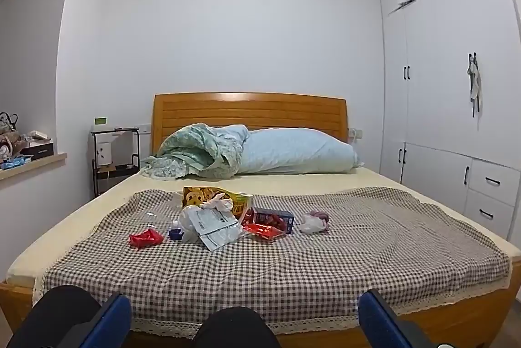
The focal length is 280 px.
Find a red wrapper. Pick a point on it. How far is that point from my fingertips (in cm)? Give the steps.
Where the fingertips would meet: pixel (248, 292), depth: about 12.9 cm
Red wrapper: pixel (145, 239), depth: about 69.6 cm
Forward = object depth - fingertip depth = 69.6 - 12.9 = 56.7 cm
Right of the fingertips: about -26.3 cm
Down from the fingertips: about 2.8 cm
Total distance = sqrt(forward^2 + right^2 + down^2) = sqrt(56.7^2 + (-26.3)^2 + 2.8^2) = 62.6 cm
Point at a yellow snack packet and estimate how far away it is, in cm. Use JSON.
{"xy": [202, 197], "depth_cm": 78.1}
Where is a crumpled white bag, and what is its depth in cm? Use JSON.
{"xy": [211, 226], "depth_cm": 72.6}
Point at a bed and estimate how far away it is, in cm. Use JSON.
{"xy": [453, 313], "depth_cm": 60.4}
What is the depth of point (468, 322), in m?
0.64
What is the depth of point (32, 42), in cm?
130.0
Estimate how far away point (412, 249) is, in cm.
70.9
